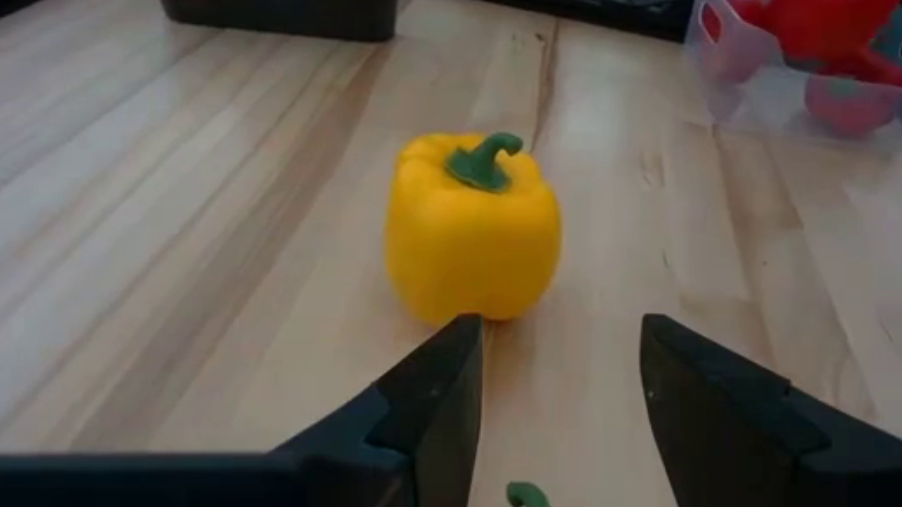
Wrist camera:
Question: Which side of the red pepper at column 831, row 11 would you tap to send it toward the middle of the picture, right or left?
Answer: Right

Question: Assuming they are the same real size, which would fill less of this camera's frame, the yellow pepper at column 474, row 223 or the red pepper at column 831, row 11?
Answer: The red pepper

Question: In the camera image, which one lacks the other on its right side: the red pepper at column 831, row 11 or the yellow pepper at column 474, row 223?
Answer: The red pepper

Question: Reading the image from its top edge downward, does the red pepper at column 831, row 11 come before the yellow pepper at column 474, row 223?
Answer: Yes

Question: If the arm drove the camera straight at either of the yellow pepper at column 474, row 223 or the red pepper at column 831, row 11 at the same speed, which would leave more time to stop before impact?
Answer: The red pepper

